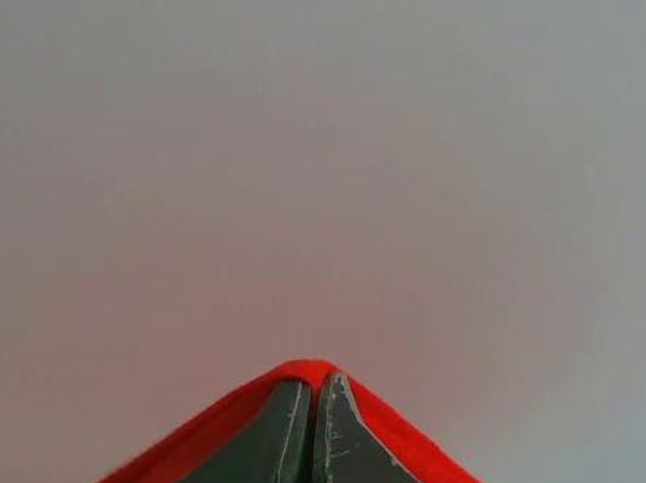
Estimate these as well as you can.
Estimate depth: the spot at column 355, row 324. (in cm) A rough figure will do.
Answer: 44 centimetres.
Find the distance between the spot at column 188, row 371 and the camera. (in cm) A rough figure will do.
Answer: It's about 43 centimetres away.
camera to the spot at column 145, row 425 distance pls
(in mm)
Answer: Around 453 millimetres.
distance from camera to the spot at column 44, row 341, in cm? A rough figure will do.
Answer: Looks like 38 centimetres.
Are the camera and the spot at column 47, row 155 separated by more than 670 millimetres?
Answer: No.
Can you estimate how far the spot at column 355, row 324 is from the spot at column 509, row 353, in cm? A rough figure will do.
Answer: roughly 17 centimetres
